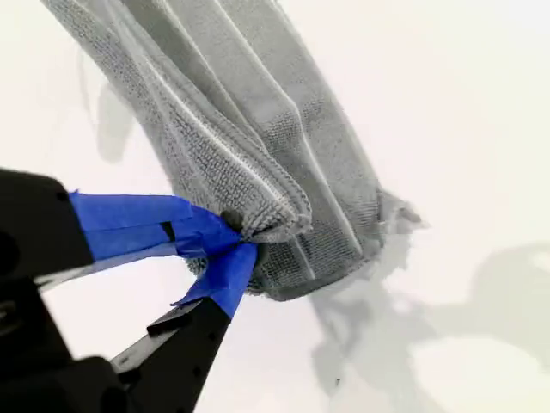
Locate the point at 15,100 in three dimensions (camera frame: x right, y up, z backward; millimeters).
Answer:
(-251, 101, -373)

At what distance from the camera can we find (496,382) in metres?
0.193

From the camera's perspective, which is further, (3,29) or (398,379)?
(3,29)

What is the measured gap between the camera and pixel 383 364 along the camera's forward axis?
0.221m

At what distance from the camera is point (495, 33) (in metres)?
0.172

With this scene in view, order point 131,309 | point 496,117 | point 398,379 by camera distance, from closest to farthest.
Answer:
point 496,117 → point 398,379 → point 131,309

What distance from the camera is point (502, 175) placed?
0.179 m

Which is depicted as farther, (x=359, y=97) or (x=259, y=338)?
(x=259, y=338)

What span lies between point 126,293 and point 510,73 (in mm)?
281

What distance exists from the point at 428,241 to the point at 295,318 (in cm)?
9.6

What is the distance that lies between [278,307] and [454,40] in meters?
0.177

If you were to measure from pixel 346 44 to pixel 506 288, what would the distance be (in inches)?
5.76

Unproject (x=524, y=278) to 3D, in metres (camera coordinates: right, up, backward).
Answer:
(0.114, -0.033, -0.180)

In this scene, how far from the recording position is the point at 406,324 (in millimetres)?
211

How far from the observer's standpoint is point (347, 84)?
0.212 meters

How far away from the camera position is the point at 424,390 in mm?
213

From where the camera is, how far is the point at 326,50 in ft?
0.704
